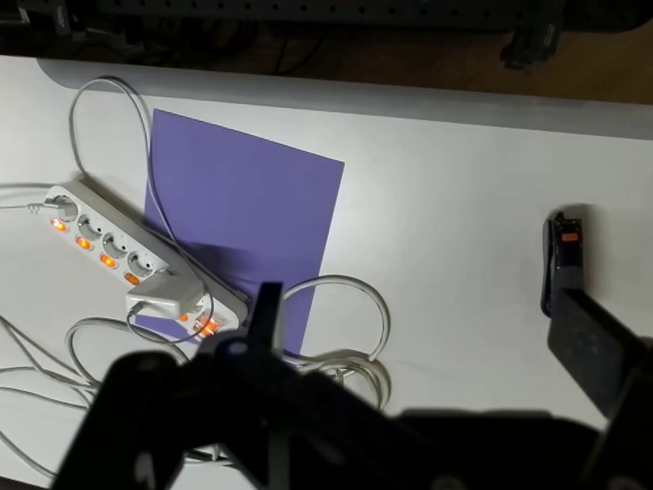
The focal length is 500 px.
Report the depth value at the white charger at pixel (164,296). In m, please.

0.606

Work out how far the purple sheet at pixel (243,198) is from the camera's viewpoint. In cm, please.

65.6

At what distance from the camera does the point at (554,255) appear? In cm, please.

54.4

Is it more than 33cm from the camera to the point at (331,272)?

yes

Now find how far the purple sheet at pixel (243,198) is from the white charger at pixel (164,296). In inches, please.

6.3

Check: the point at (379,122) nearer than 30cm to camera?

no

